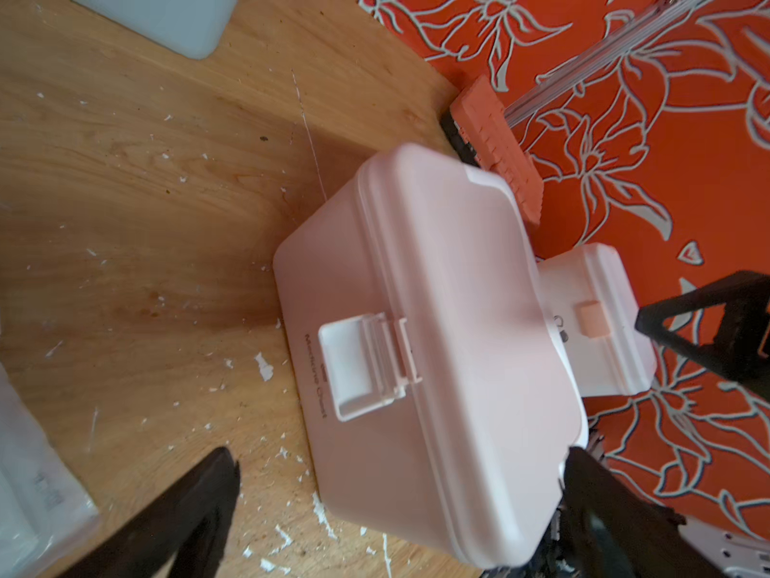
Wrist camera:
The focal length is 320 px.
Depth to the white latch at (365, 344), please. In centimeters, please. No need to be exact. 16 centimeters
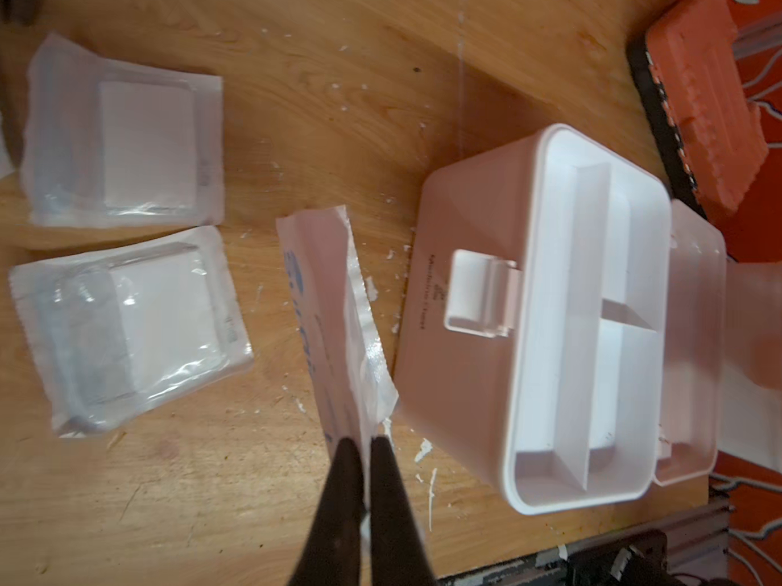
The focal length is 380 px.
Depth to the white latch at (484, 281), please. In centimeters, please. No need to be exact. 23 centimeters
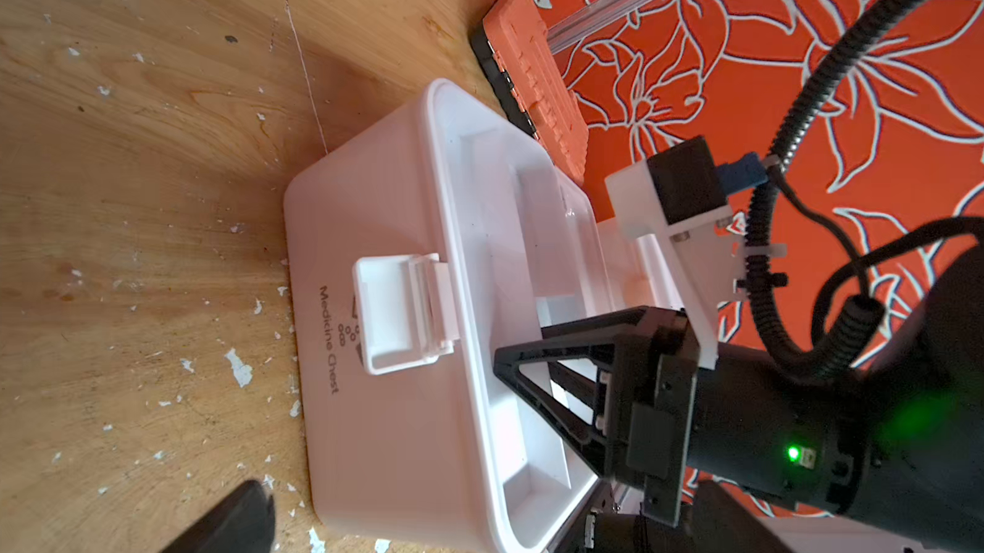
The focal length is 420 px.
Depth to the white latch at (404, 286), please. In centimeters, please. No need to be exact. 18 centimeters
